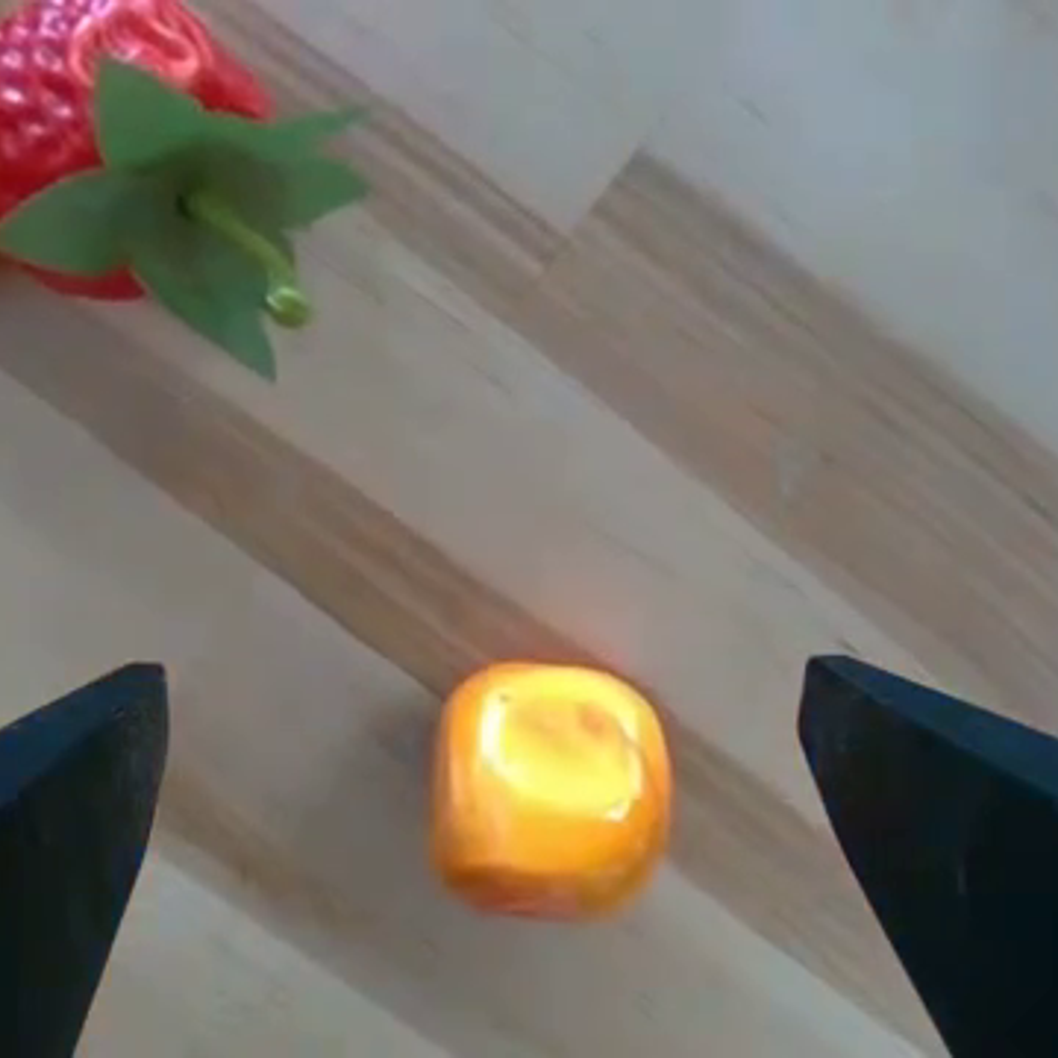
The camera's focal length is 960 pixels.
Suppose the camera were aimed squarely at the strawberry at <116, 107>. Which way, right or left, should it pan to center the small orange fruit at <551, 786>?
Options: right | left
right
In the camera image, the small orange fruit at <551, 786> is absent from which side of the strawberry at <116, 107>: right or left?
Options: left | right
left
